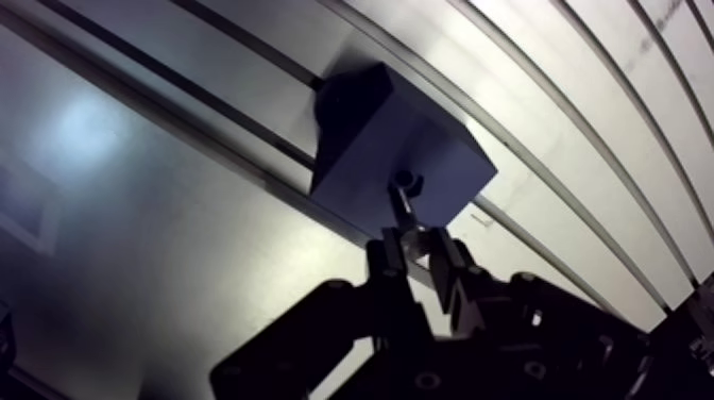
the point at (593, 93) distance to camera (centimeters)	25.1
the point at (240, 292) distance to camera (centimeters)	33.6
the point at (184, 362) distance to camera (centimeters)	39.2
